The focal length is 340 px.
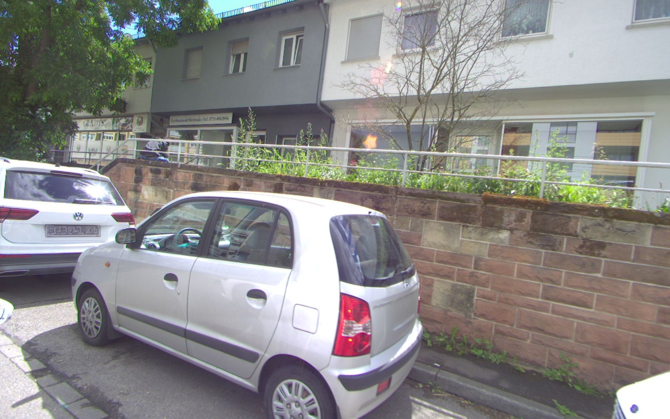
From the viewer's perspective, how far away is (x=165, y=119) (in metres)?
16.0

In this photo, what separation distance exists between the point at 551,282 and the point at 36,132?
1345cm

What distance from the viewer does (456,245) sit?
386 centimetres

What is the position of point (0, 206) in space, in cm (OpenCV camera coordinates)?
(-382, -14, 392)

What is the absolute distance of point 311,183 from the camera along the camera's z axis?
192 inches

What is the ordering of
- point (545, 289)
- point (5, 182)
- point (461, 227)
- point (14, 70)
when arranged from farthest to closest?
point (14, 70) > point (5, 182) > point (461, 227) > point (545, 289)

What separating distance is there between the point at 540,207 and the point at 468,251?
819mm

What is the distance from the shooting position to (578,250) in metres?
3.30

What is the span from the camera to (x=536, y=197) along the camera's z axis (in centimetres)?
360

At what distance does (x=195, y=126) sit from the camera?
14274 mm

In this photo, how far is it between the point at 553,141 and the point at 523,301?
1.74m

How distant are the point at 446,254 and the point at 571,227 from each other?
48.0 inches

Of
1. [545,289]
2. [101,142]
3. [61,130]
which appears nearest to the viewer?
[545,289]

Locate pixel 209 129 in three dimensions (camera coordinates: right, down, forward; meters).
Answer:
(-5.11, -3.46, 13.85)

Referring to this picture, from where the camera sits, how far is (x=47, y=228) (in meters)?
4.23

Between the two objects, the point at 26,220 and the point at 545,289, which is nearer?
the point at 545,289

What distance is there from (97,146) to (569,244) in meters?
21.0

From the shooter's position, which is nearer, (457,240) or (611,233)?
(611,233)

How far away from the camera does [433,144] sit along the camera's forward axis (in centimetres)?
552

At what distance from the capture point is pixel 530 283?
3.52m

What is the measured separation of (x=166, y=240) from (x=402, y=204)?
2.62 m

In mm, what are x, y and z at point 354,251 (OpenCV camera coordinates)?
(130, 232, 2530)
